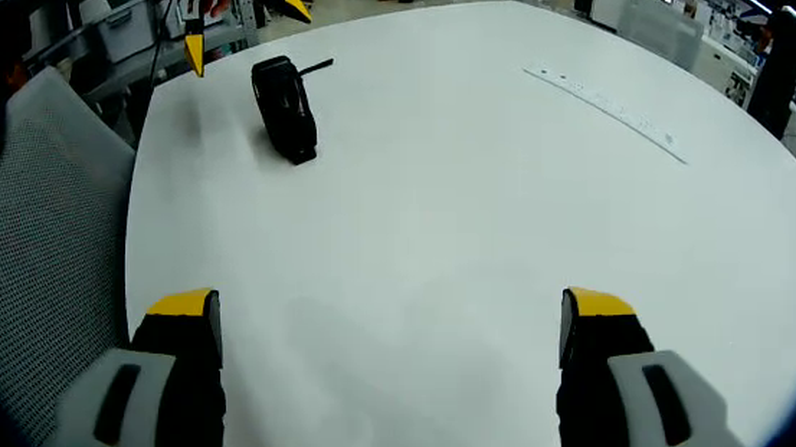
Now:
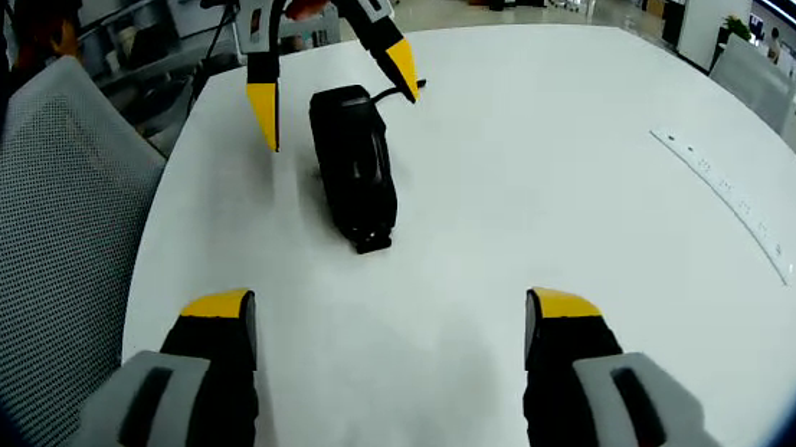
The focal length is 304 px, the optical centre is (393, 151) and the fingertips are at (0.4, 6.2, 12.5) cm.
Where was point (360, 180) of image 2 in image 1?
[289, 110]
